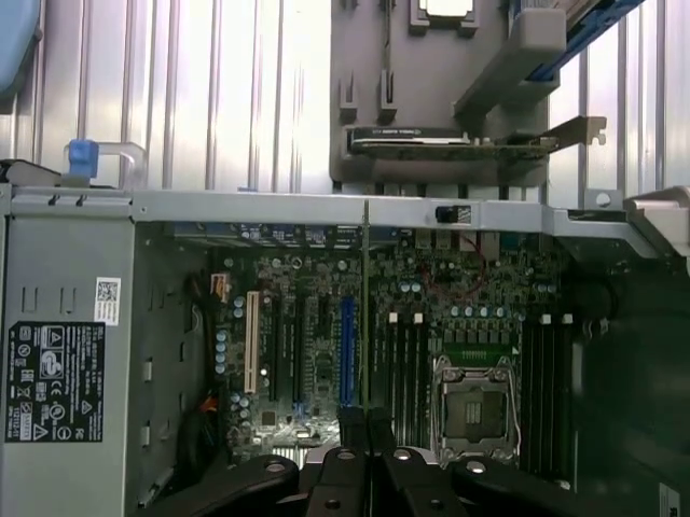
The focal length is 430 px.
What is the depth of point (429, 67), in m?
0.399
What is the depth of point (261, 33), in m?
0.401
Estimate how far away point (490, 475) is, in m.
0.097
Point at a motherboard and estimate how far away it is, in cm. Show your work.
Location: (417, 341)
Endpoints: (216, 344), (522, 344)
Size in pixels = 522 - 216 = 306 px
Actual size ≈ 27.2 cm
Distance = focal length × actual size / size in pixels = 430 × 27.2 / 306 = 38.2 cm
